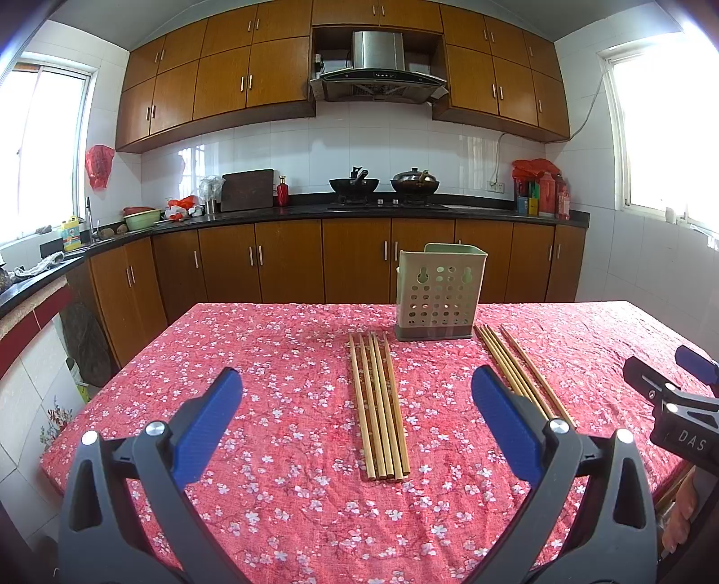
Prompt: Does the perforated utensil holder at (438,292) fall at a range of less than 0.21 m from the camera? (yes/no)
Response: no

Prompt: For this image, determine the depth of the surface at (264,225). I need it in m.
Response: 1.427

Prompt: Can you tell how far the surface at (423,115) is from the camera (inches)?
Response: 69.0

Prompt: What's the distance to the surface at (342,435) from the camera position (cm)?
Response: 24.9

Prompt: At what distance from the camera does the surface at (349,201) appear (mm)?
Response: 1664

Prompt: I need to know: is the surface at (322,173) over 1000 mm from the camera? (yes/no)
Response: yes

